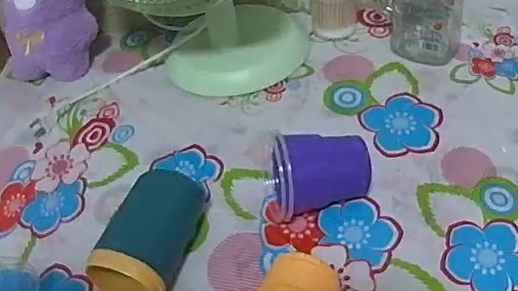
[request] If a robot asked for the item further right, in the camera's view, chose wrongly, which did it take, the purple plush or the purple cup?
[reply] the purple plush
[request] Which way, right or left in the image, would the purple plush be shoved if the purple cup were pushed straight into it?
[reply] left
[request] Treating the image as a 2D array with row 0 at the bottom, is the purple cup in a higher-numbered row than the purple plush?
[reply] no
